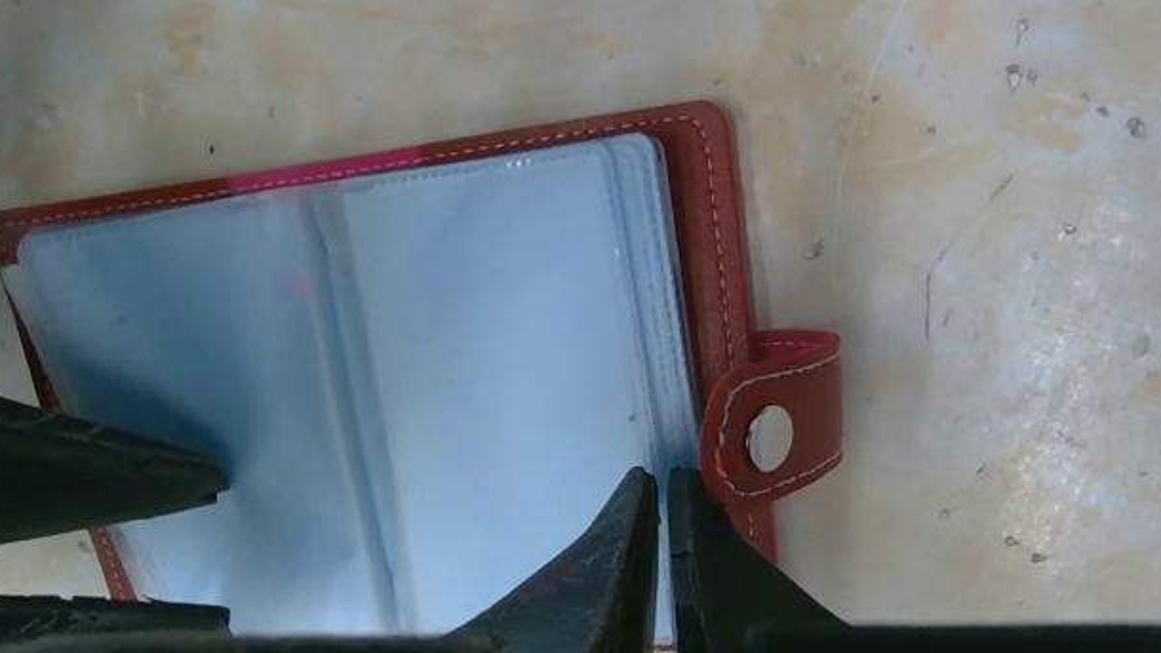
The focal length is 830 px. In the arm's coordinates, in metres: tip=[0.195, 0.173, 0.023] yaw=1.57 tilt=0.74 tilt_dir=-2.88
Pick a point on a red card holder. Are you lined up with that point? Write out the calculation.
Red card holder: at (756, 368)
Going straight down, the gripper lands at: (681, 465)
Offset right in the picture ≈ 0.017 m
Offset up in the picture ≈ 0.023 m
Picture right, in the arm's axes = (cos(yaw), sin(yaw)) = (cos(1.57), sin(1.57)) = (0.001, 1.000)
Picture up, in the arm's axes = (-sin(yaw), cos(yaw)) = (-1.000, 0.001)
Move = offset right * picture right + offset up * picture up = 0.017 * (0.001, 1.000) + 0.023 * (-1.000, 0.001) = (-0.023, 0.017) m
Goal = tip + move = (0.195, 0.173) + (-0.023, 0.017) = (0.172, 0.190) m
Length of the move = sqrt((-0.023)^2 + 0.017^2) = 0.029 m
Lined up (within 0.02 m)? 0.029 >= 0.02, so no
